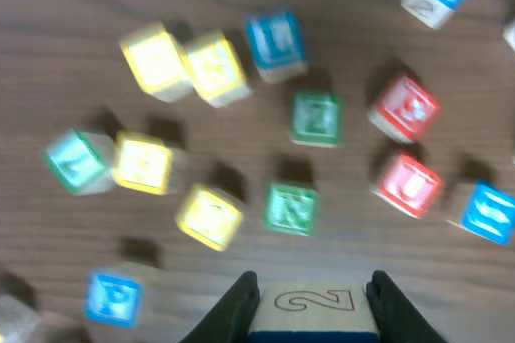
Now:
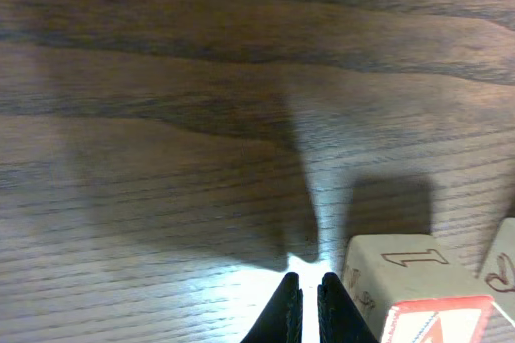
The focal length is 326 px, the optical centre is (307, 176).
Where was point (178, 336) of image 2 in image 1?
out of view
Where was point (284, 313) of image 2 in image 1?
on the gripper
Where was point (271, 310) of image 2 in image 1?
on the gripper
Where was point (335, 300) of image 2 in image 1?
on the gripper
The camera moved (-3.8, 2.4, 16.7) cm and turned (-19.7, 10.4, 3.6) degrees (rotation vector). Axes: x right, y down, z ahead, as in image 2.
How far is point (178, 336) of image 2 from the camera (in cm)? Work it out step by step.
In image 1: out of view, so can't triangulate
Depth ≈ 10.3 cm
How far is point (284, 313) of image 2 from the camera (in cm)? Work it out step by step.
In image 1: it moves with the camera, so can't triangulate
Depth ≈ 6.8 cm
